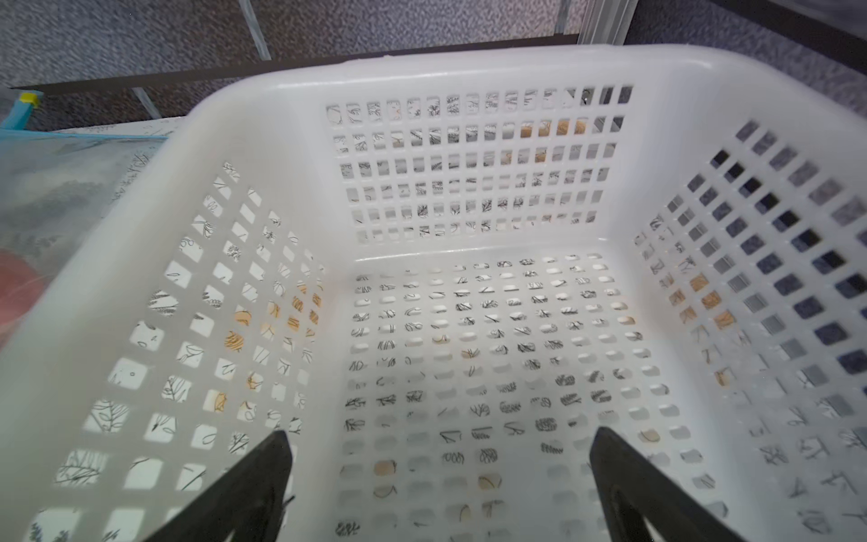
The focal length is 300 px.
Operator: How far apart are the fingertips and the white basket at (468, 65) (m)?
Robot: 0.175
